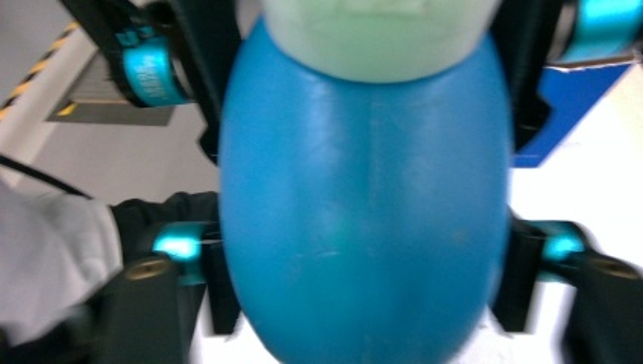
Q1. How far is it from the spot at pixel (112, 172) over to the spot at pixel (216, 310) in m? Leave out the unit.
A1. 1.587

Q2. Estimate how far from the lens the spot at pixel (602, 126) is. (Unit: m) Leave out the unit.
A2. 0.423

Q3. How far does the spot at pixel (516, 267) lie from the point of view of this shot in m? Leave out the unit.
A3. 0.070

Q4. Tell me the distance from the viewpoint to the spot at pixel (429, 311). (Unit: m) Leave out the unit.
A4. 0.049

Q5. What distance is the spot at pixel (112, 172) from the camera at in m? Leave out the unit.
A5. 1.403

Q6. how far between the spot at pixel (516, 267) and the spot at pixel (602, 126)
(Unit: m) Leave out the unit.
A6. 0.487

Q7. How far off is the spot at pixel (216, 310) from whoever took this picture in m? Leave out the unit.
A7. 0.076

